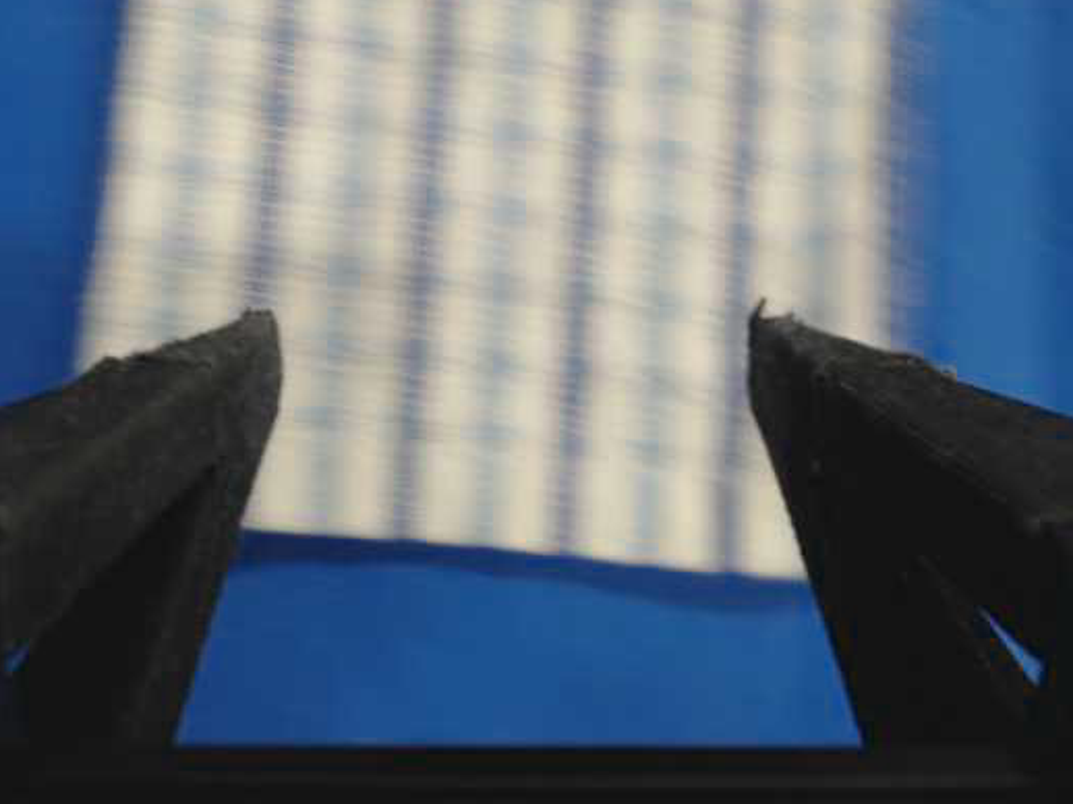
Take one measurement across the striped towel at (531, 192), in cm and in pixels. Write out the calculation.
Real size ≈ 14.2 cm
Opposite edges: (106, 192), (895, 192)
Apparent size = 895 - 106 = 789 px
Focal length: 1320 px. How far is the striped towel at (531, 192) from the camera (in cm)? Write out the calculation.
Depth = focal length * real size / apparent size = 1320 * 14.2 / 789 = 23.8 cm
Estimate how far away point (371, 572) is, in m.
0.231
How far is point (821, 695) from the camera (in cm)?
23.2
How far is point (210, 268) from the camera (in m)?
0.231
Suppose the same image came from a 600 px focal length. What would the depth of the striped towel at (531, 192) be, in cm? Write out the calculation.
Depth = focal length * real size / apparent size = 600 * 14.2 / 789 = 10.8 cm
